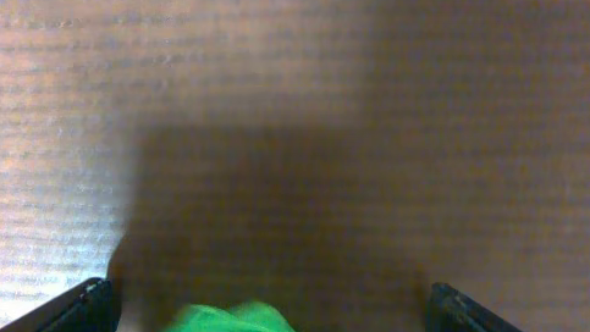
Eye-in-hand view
The camera is separated from point column 528, row 277 by 4.0 inches.
The camera's distance to point column 119, row 150 comes out to 3.8 inches.
The distance between the lens and point column 213, row 114 is 3.8 inches.
The estimated depth of point column 341, row 259 from the camera is 3.9 inches.
The range from the camera to point column 175, row 60 is 3.8 inches.
The camera's distance to point column 152, row 324 comes out to 3.8 inches.
